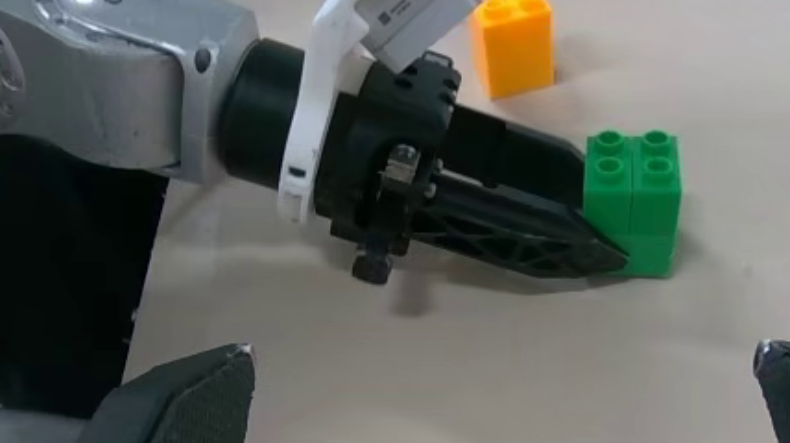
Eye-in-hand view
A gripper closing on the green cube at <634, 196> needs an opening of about 0.03m.
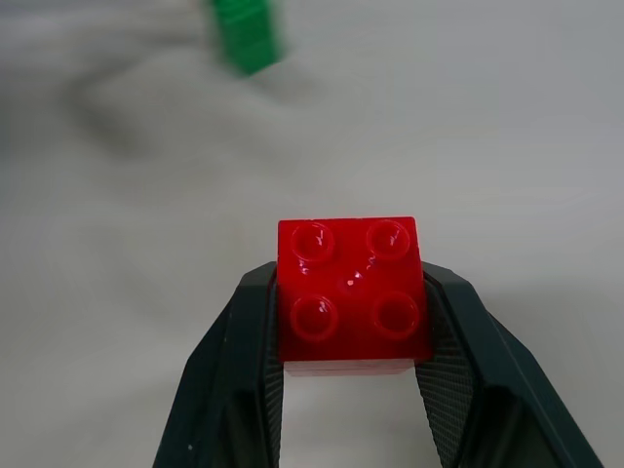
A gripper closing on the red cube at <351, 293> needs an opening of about 0.03m.
